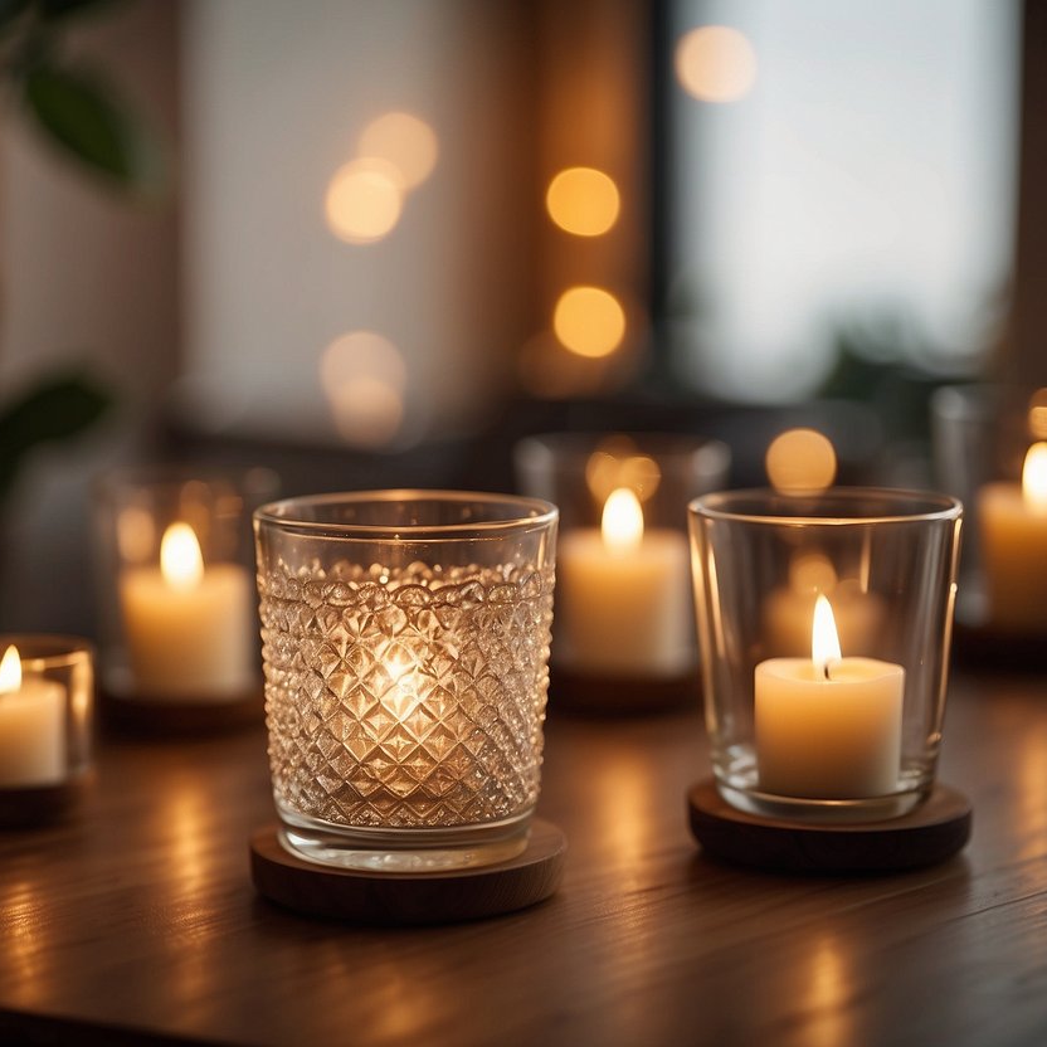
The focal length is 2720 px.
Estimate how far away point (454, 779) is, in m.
0.70
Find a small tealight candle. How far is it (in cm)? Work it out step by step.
Location: (828, 721)
Endpoints: (824, 597), (828, 798)
Size in pixels = √((828 - 824)² + (798 - 597)²) = 201 px
Physical size ≈ 5.5 cm
Depth = focal length · physical size / size in pixels = 2720 · 5.5 / 201 = 74.4 cm
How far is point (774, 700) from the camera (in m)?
0.74
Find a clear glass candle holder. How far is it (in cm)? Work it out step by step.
Location: (404, 673)
Endpoints: (404, 868), (407, 493)
Size in pixels = √((407 - 404)² + (868 - 493)²) = 375 px
Physical size ≈ 9.7 cm
Depth = focal length · physical size / size in pixels = 2720 · 9.7 / 375 = 70.4 cm
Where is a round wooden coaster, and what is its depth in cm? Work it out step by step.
Location: (407, 886)
Endpoints: (258, 889), (556, 882)
Size in pixels = √((556 - 258)² + (889 - 882)²) = 298 px
Physical size ≈ 7.6 cm
Depth = focal length · physical size / size in pixels = 2720 · 7.6 / 298 = 69.4 cm
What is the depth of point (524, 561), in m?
0.71
